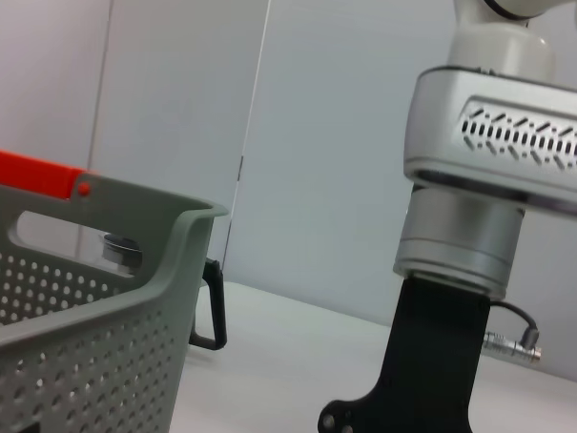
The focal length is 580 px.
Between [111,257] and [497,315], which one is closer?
[111,257]

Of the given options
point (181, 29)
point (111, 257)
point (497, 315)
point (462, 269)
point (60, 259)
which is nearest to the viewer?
point (462, 269)

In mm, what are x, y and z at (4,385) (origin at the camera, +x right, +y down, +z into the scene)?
(-98, 59, 201)

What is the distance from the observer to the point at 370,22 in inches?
34.69

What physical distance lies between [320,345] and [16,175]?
427 millimetres

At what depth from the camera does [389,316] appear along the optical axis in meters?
0.888

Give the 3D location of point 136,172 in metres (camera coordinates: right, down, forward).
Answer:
(-0.180, -0.053, 0.690)

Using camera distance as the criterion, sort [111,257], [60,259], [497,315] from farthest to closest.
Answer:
[497,315]
[111,257]
[60,259]

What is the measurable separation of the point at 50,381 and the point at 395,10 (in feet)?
2.567

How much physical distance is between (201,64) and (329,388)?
1.502 feet

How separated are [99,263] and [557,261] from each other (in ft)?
1.970

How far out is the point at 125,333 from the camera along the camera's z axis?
10.54 inches

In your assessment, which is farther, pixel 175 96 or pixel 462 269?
pixel 175 96

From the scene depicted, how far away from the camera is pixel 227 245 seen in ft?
3.205

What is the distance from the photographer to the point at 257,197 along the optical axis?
3.130 ft

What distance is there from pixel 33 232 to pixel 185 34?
0.325m

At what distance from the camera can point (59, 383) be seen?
0.755 ft

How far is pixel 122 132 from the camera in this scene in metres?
0.652

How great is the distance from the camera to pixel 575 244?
79.7 centimetres

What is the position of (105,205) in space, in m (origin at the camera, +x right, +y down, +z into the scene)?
(-0.124, -0.007, 0.395)

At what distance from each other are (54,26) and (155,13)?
164 millimetres

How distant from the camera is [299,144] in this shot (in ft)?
3.035

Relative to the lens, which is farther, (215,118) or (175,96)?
(215,118)
